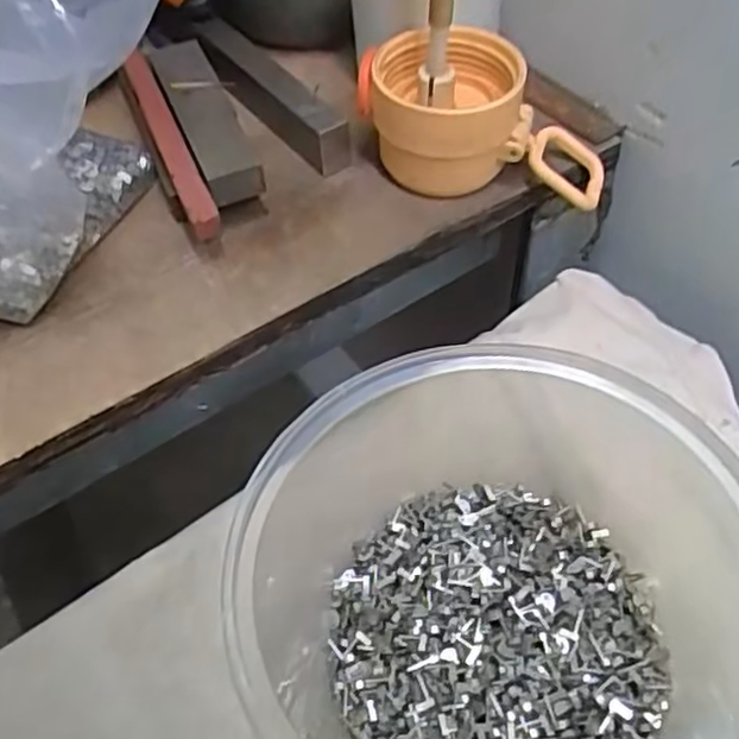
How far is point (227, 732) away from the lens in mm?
243

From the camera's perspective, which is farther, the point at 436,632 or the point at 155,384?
the point at 155,384

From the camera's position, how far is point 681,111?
0.343 m

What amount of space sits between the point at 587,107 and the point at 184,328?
0.218m

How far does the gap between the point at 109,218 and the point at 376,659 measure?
0.221 metres

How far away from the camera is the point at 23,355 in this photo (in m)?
0.309

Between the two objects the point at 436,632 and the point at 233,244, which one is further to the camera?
the point at 233,244

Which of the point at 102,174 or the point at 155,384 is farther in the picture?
the point at 102,174

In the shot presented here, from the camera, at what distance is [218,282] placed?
0.329 metres

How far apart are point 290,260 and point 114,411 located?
0.096m

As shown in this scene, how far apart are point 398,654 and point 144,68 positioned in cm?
29.3

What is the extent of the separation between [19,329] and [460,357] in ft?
0.614

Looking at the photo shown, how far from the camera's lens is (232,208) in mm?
349

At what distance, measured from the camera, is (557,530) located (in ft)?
0.850

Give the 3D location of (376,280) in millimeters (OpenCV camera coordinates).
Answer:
(3, -38, 335)

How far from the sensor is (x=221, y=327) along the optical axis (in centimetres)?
30.8

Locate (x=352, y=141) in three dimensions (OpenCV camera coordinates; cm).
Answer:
(-0.8, -10.7, 36.7)

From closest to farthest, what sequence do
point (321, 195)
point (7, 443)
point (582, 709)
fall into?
point (582, 709) → point (7, 443) → point (321, 195)

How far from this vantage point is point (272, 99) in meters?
0.363

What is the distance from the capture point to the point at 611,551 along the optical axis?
0.256 metres

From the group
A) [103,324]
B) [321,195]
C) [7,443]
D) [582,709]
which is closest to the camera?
[582,709]

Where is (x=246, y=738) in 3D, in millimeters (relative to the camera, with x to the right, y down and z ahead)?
(-38, 113, 240)

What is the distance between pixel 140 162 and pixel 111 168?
0.016 m
